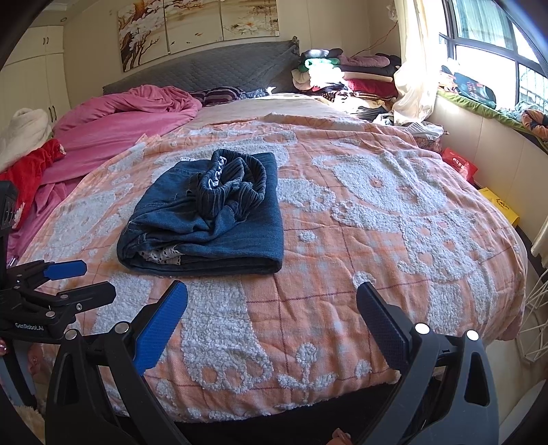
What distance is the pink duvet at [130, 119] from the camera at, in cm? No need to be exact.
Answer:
65
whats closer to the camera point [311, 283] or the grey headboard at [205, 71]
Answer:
point [311, 283]
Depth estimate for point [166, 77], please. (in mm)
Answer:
1556
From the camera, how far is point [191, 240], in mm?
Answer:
190
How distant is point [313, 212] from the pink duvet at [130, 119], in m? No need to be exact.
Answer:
0.87
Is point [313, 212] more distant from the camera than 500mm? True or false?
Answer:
False.
